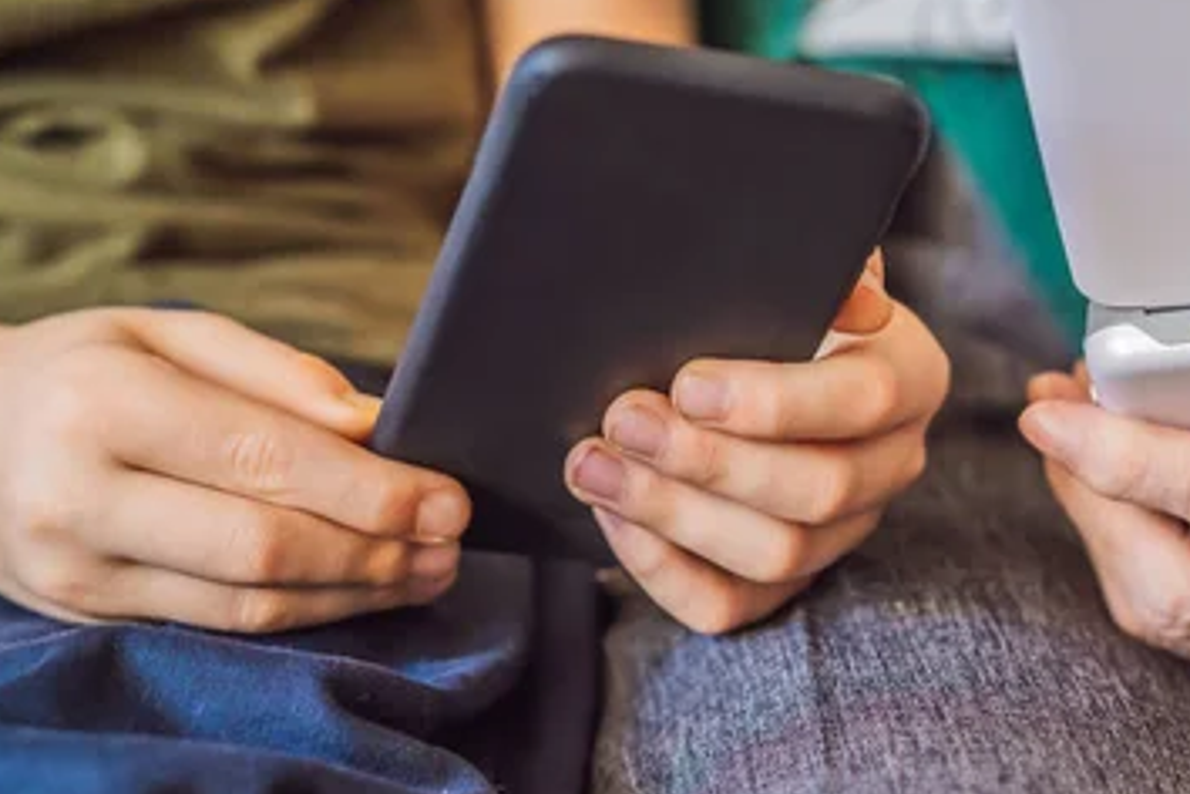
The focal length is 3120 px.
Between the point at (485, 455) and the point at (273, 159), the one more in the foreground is the point at (485, 455).
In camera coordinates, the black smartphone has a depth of 26 inches.
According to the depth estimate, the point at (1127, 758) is 27 inches from the camera.
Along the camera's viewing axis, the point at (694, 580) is 29 inches out.
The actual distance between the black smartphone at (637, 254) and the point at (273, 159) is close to 8 inches.
